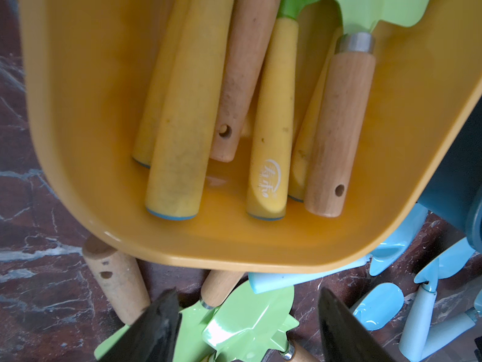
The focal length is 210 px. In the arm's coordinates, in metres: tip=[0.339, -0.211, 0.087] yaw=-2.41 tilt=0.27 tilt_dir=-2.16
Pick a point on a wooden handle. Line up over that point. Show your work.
Wooden handle: at (114, 267)
Where the gripper would land: (222, 212)
Offset right in the image ~ -0.069 m
Offset up in the image ~ -0.005 m
Image right, in the arm's axes = (cos(yaw), sin(yaw)) = (cos(-2.41), sin(-2.41)) = (-0.744, -0.668)
Image up, in the arm's axes = (-sin(yaw), cos(yaw)) = (0.668, -0.744)
Move = offset right * image right + offset up * image up = -0.069 * (-0.744, -0.668) + (-0.005) * (0.668, -0.744) = (0.048, 0.050) m
Goal = tip + move = (0.339, -0.211) + (0.048, 0.050) = (0.387, -0.161) m
Length of the move = sqrt(0.048**2 + 0.050**2) = 0.069 m
Lined up before the move (within 0.02 m)? 0.069 >= 0.02, so no
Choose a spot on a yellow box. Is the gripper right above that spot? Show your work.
Yellow box: at (89, 41)
Where the gripper would land: (222, 212)
Offset right in the image ~ -0.048 m
Offset up in the image ~ 0.098 m
Image right, in the arm's axes = (cos(yaw), sin(yaw)) = (cos(-2.41), sin(-2.41)) = (-0.744, -0.668)
Image up, in the arm's axes = (-sin(yaw), cos(yaw)) = (0.668, -0.744)
Move = offset right * image right + offset up * image up = -0.048 * (-0.744, -0.668) + 0.098 * (0.668, -0.744) = (0.101, -0.041) m
Goal = tip + move = (0.339, -0.211) + (0.101, -0.041) = (0.440, -0.252) m
Length of the move = sqrt(0.101**2 + (-0.041)**2) = 0.109 m
Lined up (within 0.02 m)? 0.109 >= 0.02, so no
